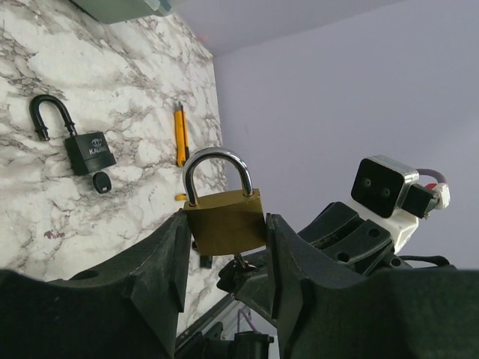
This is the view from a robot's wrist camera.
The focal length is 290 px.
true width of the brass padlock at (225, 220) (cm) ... 3.6
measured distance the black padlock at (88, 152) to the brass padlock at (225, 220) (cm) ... 28.9
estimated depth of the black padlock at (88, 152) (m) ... 0.358
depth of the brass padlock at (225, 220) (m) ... 0.139
